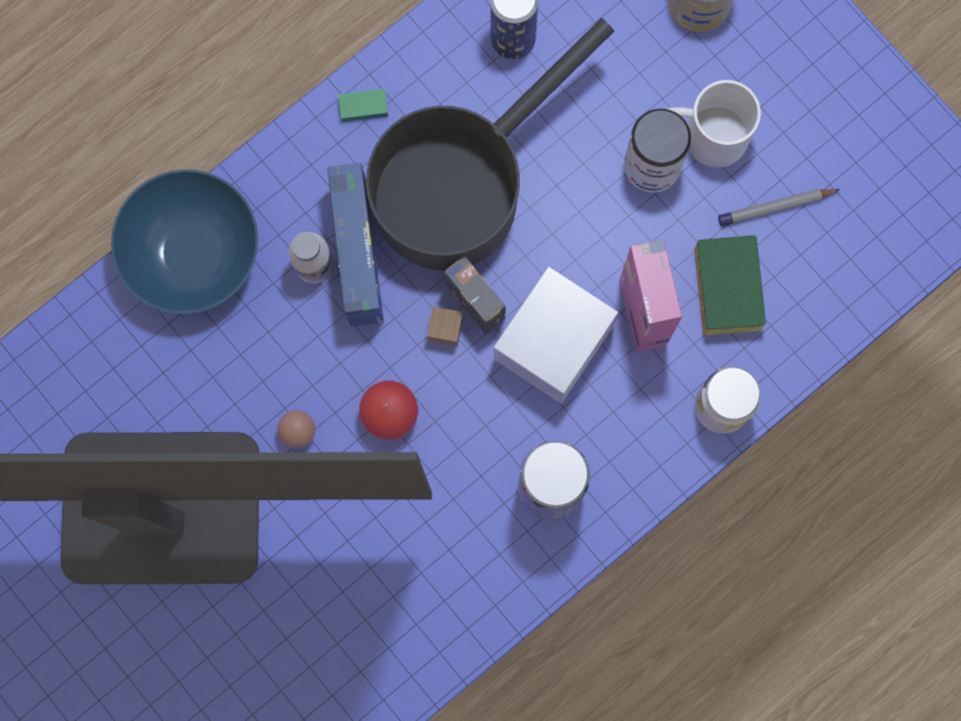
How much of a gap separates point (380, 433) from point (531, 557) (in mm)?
219

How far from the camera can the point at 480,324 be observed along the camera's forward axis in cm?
209.2

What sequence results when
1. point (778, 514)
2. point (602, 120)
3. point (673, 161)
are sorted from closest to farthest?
point (673, 161)
point (602, 120)
point (778, 514)

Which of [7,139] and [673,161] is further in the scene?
[7,139]

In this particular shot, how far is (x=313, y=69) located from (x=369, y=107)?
1021mm

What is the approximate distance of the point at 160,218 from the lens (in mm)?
2134

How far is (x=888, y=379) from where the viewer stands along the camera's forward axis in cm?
304.6

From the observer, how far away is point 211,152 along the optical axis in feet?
10.224

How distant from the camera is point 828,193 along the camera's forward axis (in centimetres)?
213.4

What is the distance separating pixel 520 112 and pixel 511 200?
12.3 centimetres

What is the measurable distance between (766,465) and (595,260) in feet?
3.257

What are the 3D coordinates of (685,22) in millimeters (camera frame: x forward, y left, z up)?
(2152, -237, 391)

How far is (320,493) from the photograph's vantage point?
1.868 meters

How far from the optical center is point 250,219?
6.880 ft

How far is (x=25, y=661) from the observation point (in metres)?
2.068

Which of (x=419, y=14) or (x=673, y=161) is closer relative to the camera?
(x=673, y=161)

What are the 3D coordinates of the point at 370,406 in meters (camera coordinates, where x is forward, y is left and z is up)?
(2.053, 0.121, -0.050)
